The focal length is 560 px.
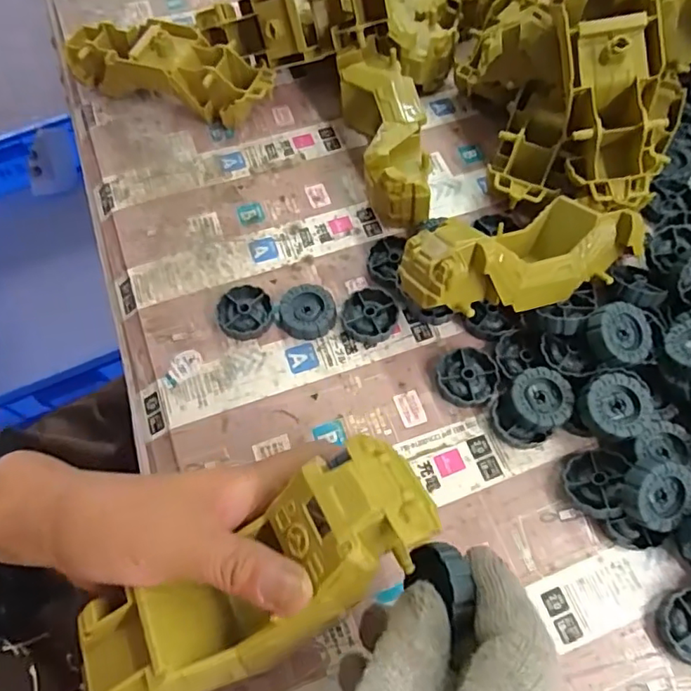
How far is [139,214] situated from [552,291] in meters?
0.313

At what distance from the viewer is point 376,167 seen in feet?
1.302

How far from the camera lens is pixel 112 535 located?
0.242 meters

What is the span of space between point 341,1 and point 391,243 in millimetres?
223

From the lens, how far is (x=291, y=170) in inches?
18.05

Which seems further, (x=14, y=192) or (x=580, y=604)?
(x=14, y=192)

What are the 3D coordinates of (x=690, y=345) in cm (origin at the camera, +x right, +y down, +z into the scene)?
(20.9, 0.0, 33.8)

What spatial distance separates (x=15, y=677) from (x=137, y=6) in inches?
22.87

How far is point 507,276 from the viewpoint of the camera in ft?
1.097

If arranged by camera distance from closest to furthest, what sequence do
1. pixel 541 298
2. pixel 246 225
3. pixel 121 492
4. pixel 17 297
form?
pixel 121 492
pixel 541 298
pixel 246 225
pixel 17 297

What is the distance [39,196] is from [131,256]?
1063 millimetres

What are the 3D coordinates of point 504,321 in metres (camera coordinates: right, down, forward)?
(0.109, -0.017, 0.381)

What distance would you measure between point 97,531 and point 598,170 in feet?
1.210

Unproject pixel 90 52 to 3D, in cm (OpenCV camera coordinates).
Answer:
(-21.3, -24.4, 46.5)

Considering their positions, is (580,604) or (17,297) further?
(17,297)

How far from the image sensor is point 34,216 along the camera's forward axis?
4.245ft

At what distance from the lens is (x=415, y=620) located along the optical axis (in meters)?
0.224

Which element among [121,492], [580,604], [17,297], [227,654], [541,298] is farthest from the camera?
[17,297]

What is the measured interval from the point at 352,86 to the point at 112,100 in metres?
0.218

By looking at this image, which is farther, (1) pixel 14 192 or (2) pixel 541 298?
(1) pixel 14 192

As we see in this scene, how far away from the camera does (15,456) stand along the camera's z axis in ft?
0.878

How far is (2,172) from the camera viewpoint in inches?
52.18

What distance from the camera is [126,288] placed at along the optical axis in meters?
0.413
